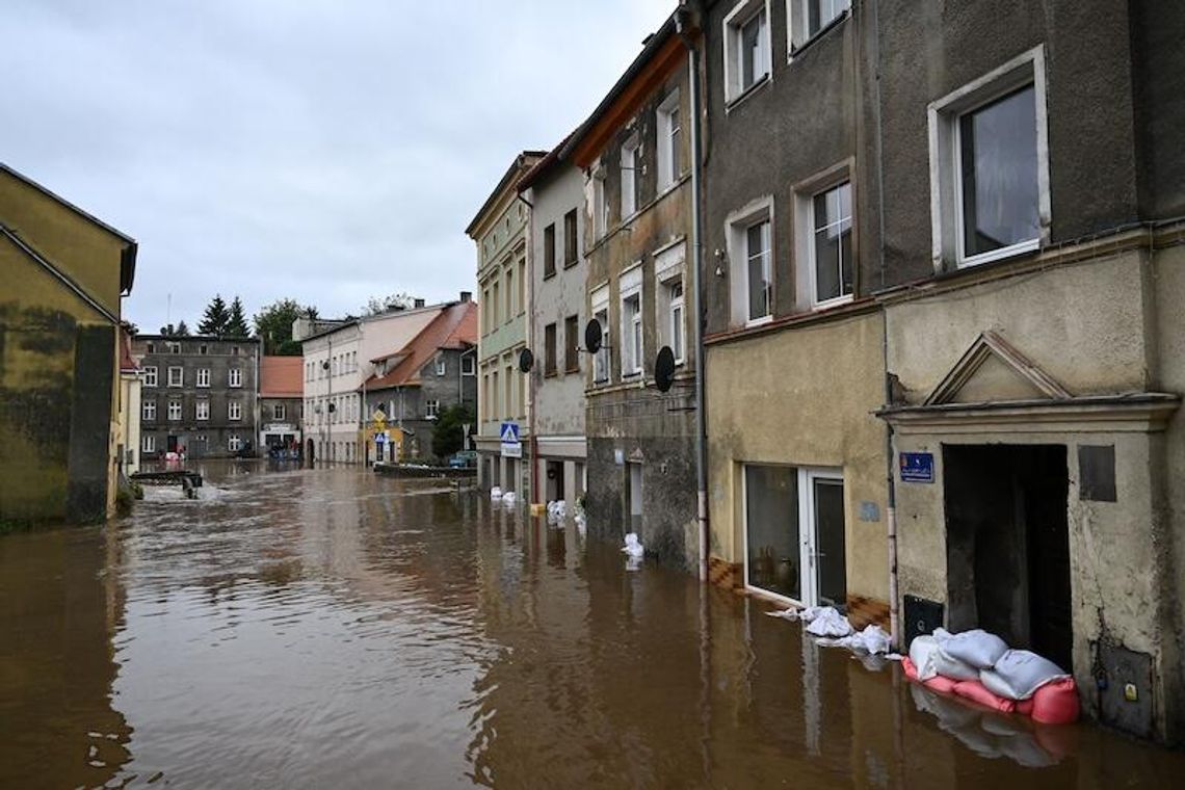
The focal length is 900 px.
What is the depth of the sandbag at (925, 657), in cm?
768.4
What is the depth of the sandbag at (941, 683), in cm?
739.6
